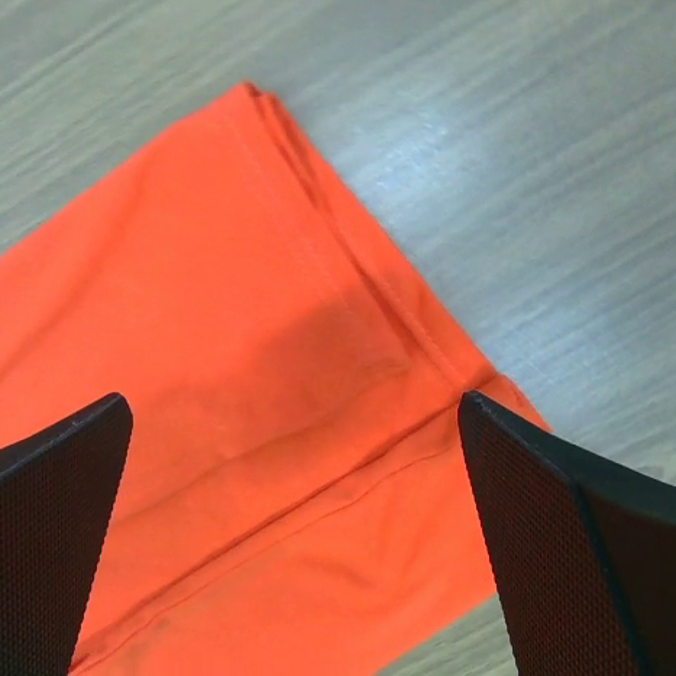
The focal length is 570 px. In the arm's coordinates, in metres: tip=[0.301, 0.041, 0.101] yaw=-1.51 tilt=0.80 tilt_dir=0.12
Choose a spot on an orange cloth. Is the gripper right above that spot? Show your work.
Orange cloth: at (296, 531)
Going straight down, the gripper lands at: (313, 363)
Offset right in the picture: about -0.009 m
Offset up in the picture: about -0.073 m
Picture right, in the arm's axes = (cos(yaw), sin(yaw)) = (cos(-1.51), sin(-1.51)) = (0.061, -0.998)
Picture up, in the arm's axes = (-sin(yaw), cos(yaw)) = (0.998, 0.061)
Move = offset right * picture right + offset up * picture up = -0.009 * (0.061, -0.998) + (-0.073) * (0.998, 0.061) = (-0.073, 0.005) m
New position = tip + move = (0.301, 0.041) + (-0.073, 0.005) = (0.228, 0.046) m
Distance to move = sqrt((-0.073)^2 + 0.005^2) = 0.073 m
Lined up (within 0.02 m)? 0.073 >= 0.02, so no
